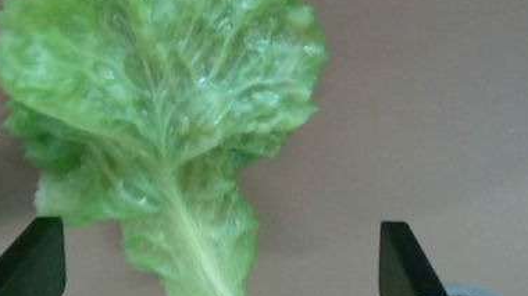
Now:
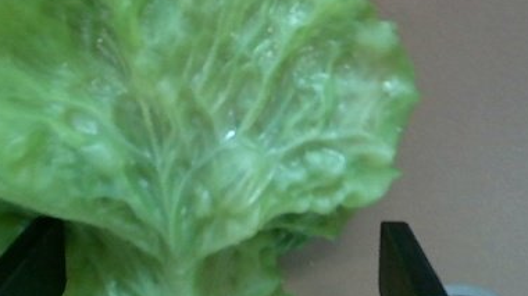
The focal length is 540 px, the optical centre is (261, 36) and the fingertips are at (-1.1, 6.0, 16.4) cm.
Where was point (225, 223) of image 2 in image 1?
[199, 138]
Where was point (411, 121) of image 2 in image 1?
[323, 72]
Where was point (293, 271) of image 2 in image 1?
[245, 181]
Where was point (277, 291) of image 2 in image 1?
[233, 190]
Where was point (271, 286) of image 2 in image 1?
[229, 186]
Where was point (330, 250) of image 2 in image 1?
[270, 165]
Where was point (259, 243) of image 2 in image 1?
[220, 159]
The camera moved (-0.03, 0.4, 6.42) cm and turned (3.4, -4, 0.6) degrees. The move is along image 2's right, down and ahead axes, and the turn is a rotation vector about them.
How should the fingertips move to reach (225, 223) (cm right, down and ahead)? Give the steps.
In image 1: (199, 138)
Lens distortion: small
With the camera's turn undone = (199, 138) rotated by (-3.4, 4, -0.6) degrees = (238, 171)
Parallax in y = 171 - 223 = -52 px
Pixels from centre = 171 - 36 = 135 px
Depth = (focal length * move down - pixels from centre * move ahead) / parallax = (540 * 0.4 - 135 * 6.42) / (-52) = (216 - 866.7) / (-52) = -650.7 / (-52) = 12.5 cm
Right of the camera = (x - centre x) * depth / focal length = (225 - 261) * 12.5 / 540 = -0.8 cm
Down from the camera = (y - centre y) * depth / focal length = (223 - 36) * 12.5 / 540 = 4.3 cm
Offset = (right, down, depth) - fingertips = (-0.8, 4.3, 12.5) - (-1.1, 6.0, 16.4) = (0.3, -1.7, -3.9) cm
Between the fingers? no
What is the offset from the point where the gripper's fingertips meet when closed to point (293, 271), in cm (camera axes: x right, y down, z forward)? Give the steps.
In image 1: (245, 181)
Lens distortion: small
With the camera's turn undone = (245, 181) rotated by (-3.4, 4, -0.6) degrees = (284, 216)
Parallax in y = 216 - 271 = -55 px
Pixels from centre = 216 - 36 = 180 px
Depth = (focal length * move down - pixels from centre * move ahead) / parallax = (540 * 0.4 - 180 * 6.42) / (-55) = (216 - 1155.6) / (-55) = -939.6 / (-55) = 17.1 cm
Right of the camera = (x - centre x) * depth / focal length = (293 - 261) * 17.1 / 540 = 1.0 cm
Down from the camera = (y - centre y) * depth / focal length = (271 - 36) * 17.1 / 540 = 7.4 cm
Offset = (right, down, depth) - fingertips = (1.0, 7.4, 17.1) - (-1.1, 6.0, 16.4) = (2.1, 1.4, 0.7) cm
Between the fingers? maybe
